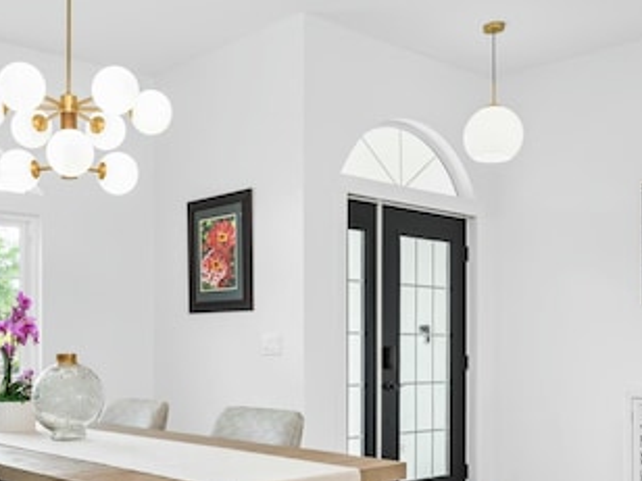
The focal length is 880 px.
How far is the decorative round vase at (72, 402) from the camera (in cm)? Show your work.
Edge pixels: (67, 352), (67, 440)
True span: about 32.2 cm
Span in pixels = 440 - 352 = 88 px
Depth = focal length * true span / span in pixels = 880 * 32.2 / 88 = 322.0 cm
